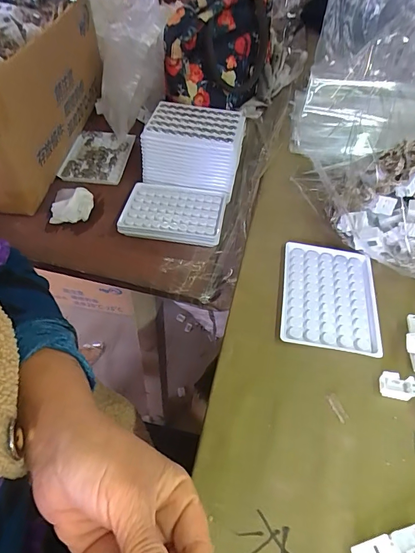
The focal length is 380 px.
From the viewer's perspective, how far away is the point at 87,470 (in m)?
0.210

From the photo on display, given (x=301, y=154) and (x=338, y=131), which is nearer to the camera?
(x=301, y=154)

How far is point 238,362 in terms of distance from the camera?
1.121 ft

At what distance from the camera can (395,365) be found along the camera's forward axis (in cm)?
34.6

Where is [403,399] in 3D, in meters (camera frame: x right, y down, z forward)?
(0.167, 0.105, 0.325)

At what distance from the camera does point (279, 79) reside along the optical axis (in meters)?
0.663

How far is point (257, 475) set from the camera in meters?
0.283

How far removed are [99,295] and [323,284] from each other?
2.910ft

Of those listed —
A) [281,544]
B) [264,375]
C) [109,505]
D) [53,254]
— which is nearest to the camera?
[109,505]

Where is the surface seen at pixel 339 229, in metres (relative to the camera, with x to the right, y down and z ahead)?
(0.148, -0.053, 0.426)

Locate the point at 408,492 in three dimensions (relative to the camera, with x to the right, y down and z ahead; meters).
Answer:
(0.150, 0.161, 0.283)

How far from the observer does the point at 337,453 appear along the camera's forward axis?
11.57 inches

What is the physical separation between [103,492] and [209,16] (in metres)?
0.573

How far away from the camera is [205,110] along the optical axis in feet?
1.728

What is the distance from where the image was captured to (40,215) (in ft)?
1.647

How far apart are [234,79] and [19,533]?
2.062ft

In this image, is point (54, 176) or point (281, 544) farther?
point (54, 176)

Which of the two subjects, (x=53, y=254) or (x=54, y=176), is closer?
(x=53, y=254)

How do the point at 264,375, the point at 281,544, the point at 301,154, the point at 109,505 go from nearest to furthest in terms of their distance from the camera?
the point at 109,505, the point at 281,544, the point at 264,375, the point at 301,154

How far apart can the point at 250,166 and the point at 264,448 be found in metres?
0.403

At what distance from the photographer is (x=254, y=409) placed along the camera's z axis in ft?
1.017

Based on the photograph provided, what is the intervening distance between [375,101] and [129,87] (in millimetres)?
389

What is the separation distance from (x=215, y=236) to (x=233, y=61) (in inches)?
12.63
